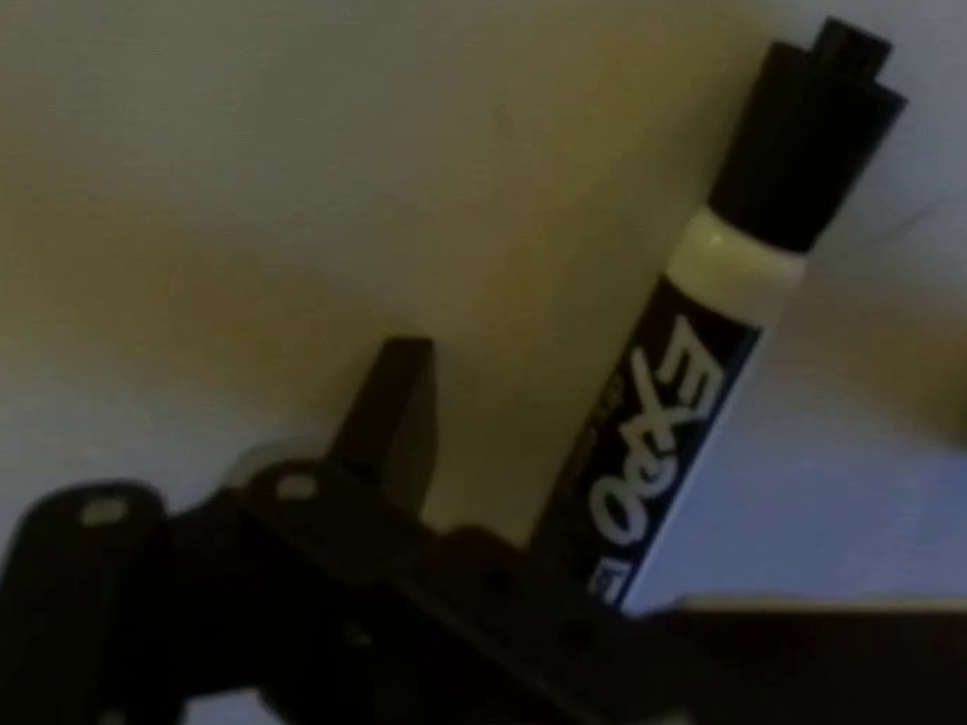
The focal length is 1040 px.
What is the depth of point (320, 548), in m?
0.103
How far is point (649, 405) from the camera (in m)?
0.145
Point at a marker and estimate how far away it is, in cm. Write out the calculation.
Position in the image: (820, 115)
Opposite edges: (664, 275), (764, 332)
Size in pixels = sqrt((764 - 664)^2 + (332 - 275)^2) = 115 px
Real size: about 1.5 cm
Depth = focal length * real size / size in pixels = 1040 * 1.5 / 115 = 13.6 cm
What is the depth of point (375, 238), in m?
0.146
